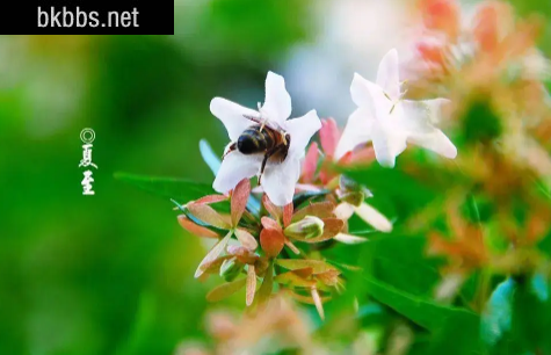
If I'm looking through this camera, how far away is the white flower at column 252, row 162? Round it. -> 0.24 meters.
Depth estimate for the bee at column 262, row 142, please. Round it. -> 0.24 meters.
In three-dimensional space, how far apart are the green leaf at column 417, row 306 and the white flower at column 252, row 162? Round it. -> 0.04 meters.
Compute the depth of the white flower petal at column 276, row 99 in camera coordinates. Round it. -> 0.24 meters.
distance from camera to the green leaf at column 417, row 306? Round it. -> 0.24 meters.
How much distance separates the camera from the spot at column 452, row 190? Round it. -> 0.23 meters.
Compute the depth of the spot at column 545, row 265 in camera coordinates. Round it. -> 0.24 meters.
